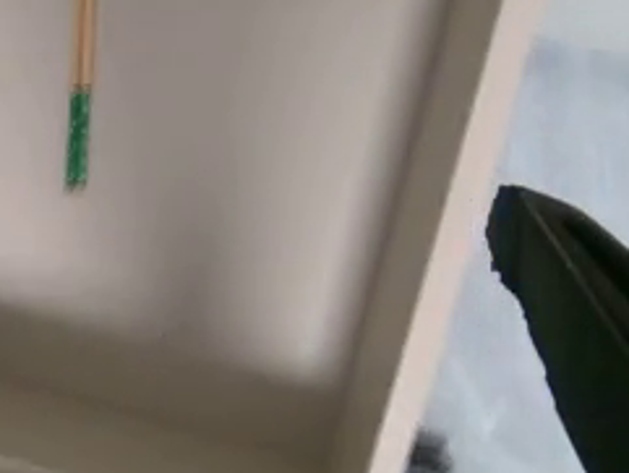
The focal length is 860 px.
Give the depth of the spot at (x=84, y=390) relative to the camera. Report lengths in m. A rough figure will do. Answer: 0.61 metres
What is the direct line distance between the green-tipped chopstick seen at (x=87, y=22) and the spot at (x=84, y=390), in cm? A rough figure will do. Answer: 27 centimetres
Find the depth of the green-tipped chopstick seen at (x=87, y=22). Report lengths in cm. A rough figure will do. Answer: 58 centimetres
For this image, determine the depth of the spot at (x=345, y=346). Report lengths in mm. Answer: 615 millimetres
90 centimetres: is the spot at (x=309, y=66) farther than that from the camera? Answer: Nope
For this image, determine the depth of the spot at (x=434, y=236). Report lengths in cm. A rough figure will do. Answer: 49 centimetres
